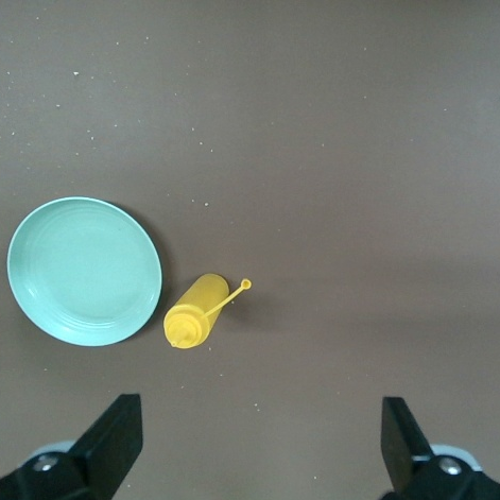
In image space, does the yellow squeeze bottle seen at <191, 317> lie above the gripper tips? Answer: Yes
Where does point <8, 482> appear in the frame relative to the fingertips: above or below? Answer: Below
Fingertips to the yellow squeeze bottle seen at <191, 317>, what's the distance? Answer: Approx. 0.261m
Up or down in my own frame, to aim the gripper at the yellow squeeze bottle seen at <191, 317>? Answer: Down
